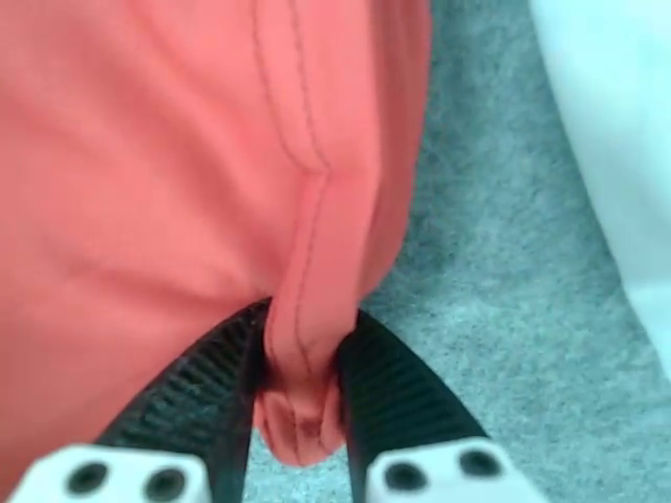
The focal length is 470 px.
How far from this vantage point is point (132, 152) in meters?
0.118

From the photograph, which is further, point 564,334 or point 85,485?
point 564,334

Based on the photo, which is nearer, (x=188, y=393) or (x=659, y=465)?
(x=188, y=393)

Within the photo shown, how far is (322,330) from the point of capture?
111 millimetres

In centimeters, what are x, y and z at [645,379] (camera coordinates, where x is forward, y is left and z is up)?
(12.4, -8.2, -3.4)

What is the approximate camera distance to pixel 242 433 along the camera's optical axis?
0.096 m

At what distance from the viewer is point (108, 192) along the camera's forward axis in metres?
0.122

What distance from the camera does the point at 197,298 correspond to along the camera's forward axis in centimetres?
13.2

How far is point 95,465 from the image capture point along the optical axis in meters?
0.074

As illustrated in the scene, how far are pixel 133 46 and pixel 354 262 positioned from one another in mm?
69

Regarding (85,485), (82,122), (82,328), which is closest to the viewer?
(85,485)

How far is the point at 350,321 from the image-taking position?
0.110 meters

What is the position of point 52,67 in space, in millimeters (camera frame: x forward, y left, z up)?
(110, 64, 41)

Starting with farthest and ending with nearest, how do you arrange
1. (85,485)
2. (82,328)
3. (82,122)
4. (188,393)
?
(82,328)
(82,122)
(188,393)
(85,485)

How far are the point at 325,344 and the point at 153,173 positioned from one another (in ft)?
0.197

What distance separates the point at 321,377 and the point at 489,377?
0.045 metres

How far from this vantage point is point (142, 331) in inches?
5.36

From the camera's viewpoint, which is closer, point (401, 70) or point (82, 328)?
point (401, 70)

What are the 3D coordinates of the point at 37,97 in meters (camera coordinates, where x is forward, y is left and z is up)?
(0.113, 0.069, 0.035)

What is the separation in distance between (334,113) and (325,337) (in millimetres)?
51

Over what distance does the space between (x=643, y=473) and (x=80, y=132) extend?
183 millimetres

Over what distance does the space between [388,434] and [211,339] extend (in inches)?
1.79

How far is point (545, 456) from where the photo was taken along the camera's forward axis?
0.461 feet
